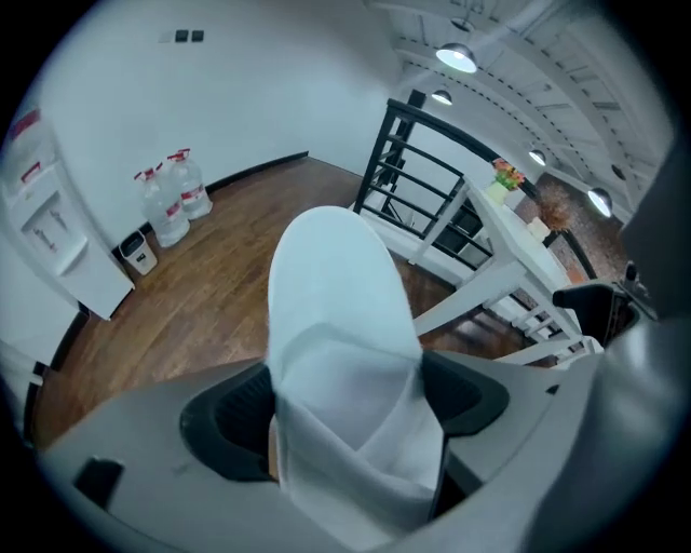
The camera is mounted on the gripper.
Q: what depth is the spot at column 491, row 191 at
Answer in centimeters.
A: 59.5 cm.
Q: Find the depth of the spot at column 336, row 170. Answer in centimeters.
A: I'd estimate 233.5 cm.
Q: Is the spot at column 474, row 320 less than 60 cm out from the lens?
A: No
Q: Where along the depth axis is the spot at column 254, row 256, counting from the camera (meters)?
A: About 1.008 m from the camera.
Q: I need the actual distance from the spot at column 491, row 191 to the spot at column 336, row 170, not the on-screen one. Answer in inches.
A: Looks like 91.8 in.
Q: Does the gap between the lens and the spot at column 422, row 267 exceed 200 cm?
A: No
